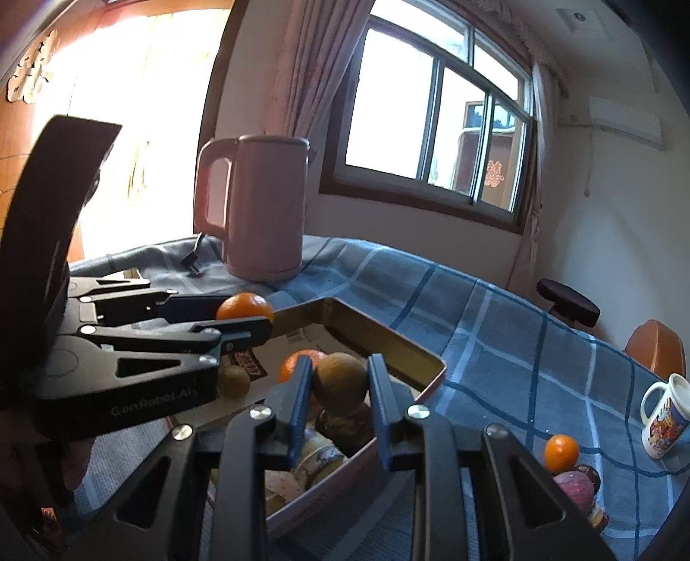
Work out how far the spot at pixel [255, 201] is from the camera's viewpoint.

Its depth is about 36.8 cm.

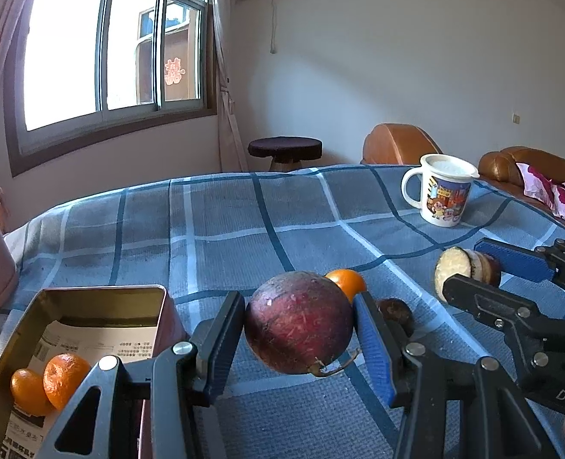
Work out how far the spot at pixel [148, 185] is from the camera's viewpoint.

Its depth is about 36.6 cm.

